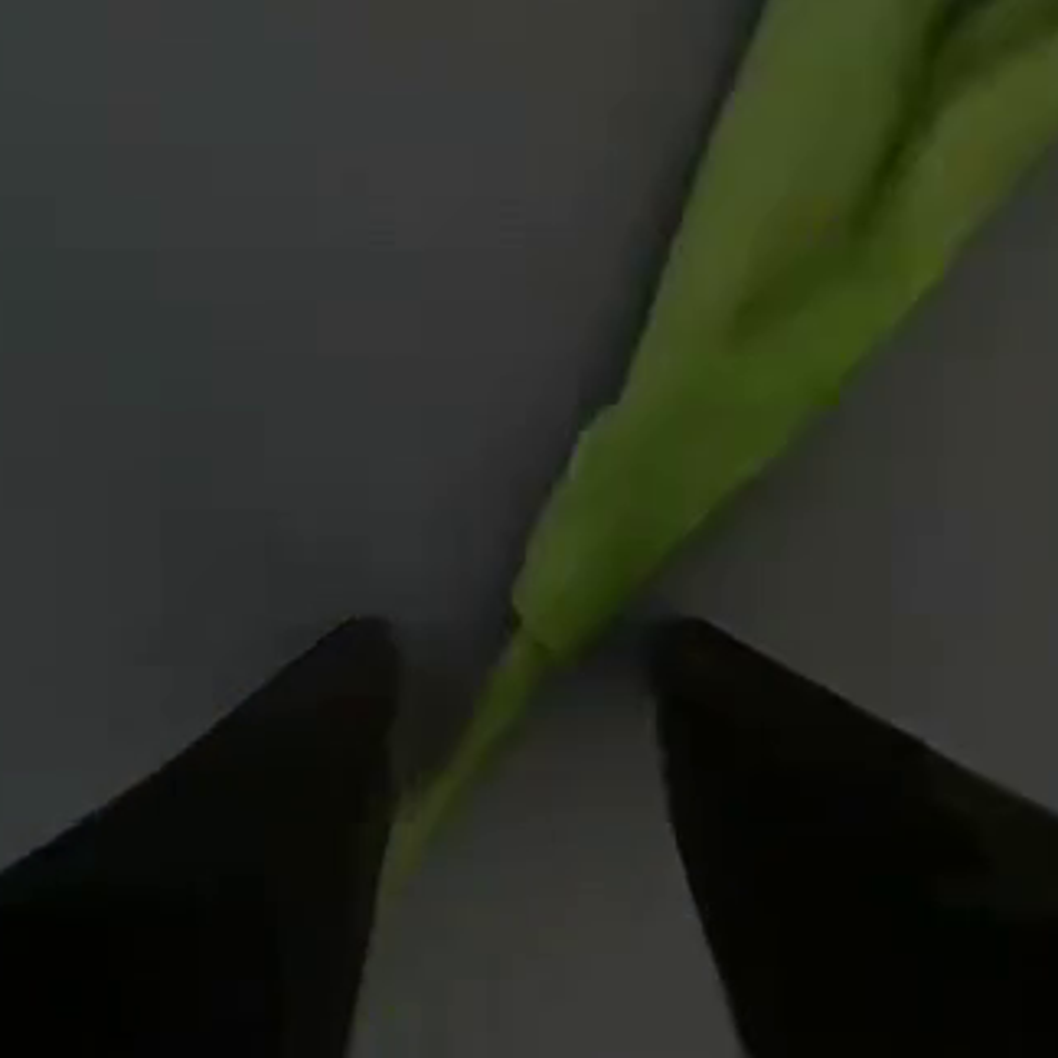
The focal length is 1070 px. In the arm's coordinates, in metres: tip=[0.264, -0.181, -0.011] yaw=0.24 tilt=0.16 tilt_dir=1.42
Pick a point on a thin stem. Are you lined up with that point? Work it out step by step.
Thin stem: pixel (488, 716)
Spot straight below the gripper: (534, 653)
Gap right in the image ≈ -0.005 m
Gap up in the image ≈ -0.007 m
Image right, in the arm's axes = (cos(yaw), sin(yaw)) = (cos(0.24), sin(0.24)) = (0.971, 0.238)
Image up, in the arm's axes = (-sin(yaw), cos(yaw)) = (-0.238, 0.971)
Move = gap right × image right + gap up × image up = -0.005 × (0.971, 0.238) + (-0.007) × (-0.238, 0.971) = (-0.003, -0.008) m
Goal = tip + move = (0.264, -0.181) + (-0.003, -0.008) = (0.261, -0.189) m
Distance to move = √((-0.003)² + (-0.008)²) = 0.009 m
Lined up (within 0.02 m)? 0.009 < 0.02, so yes
